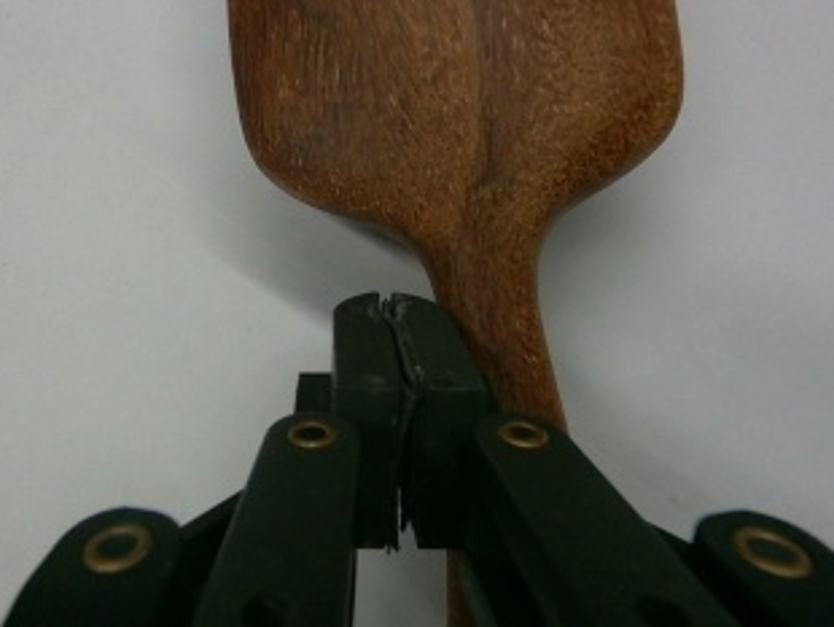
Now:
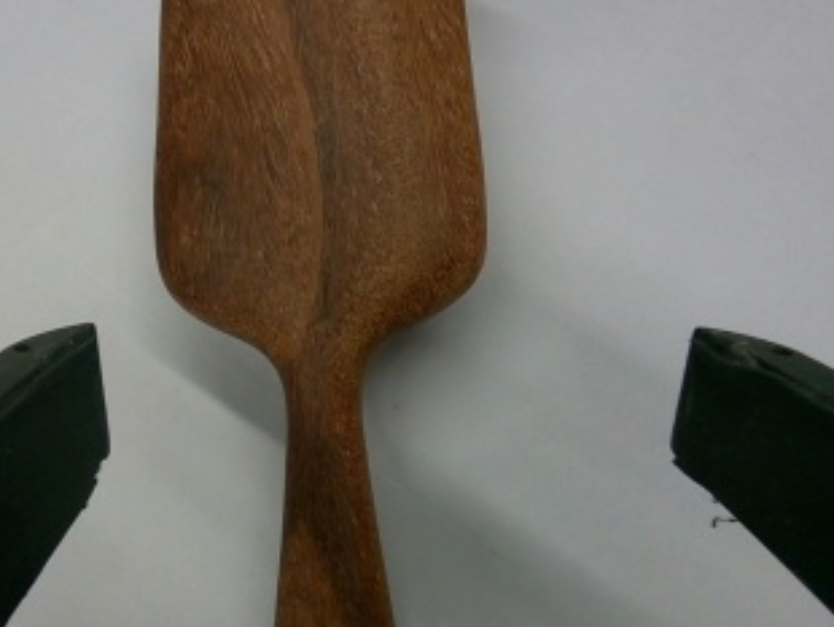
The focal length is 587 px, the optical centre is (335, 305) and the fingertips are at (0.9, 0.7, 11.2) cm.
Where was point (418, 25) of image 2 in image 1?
out of view
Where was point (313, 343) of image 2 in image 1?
[477, 213]
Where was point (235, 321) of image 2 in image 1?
[362, 195]
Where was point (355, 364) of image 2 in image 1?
[532, 240]
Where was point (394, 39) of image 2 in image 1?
out of view
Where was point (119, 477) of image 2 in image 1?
[179, 402]
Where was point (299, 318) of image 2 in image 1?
[456, 182]
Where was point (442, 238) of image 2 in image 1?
[636, 67]
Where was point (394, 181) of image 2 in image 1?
out of view
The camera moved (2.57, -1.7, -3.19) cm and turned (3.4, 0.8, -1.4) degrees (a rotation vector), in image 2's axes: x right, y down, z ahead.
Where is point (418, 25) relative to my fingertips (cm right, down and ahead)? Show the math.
In image 1: out of view, so can't triangulate
Depth by eye: about 14.0 cm
Right of the camera = (x - centre x) * depth / focal length = (418 - 335) * 14.0 / 587 = 2.0 cm
Down from the camera = (y - centre y) * depth / focal length = (25 - 305) * 14.0 / 587 = -6.7 cm
Offset = (right, down, depth) - fingertips = (2.0, -6.7, 14.0) - (0.9, 0.7, 11.2) = (1.1, -7.4, 2.8) cm
Between the fingers? no
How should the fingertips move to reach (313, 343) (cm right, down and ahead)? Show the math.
In image 1: (477, 213)
Lens distortion: small
With the camera's turn undone = (477, 213) rotated by (-3.4, -0.8, 1.4) degrees = (469, 252)
Parallax in x = 469 - 313 = 156 px
Pixels from centre = 469 - 335 = 134 px
Depth = (focal length * move right - pixels from centre * move ahead) / parallax = (587 * 2.57 - 134 * (-3.19)) / 156 = (1508.59 - (-427.46)) / 156 = 1936.05 / 156 = 12.4 cm
Right of the camera = (x - centre x) * depth / focal length = (313 - 335) * 12.4 / 587 = -0.5 cm
Down from the camera = (y - centre y) * depth / focal length = (343 - 305) * 12.4 / 587 = 0.8 cm
Offset = (right, down, depth) - fingertips = (-0.5, 0.8, 12.4) - (0.9, 0.7, 11.2) = (-1.4, 0.1, 1.2) cm
Between the fingers? maybe
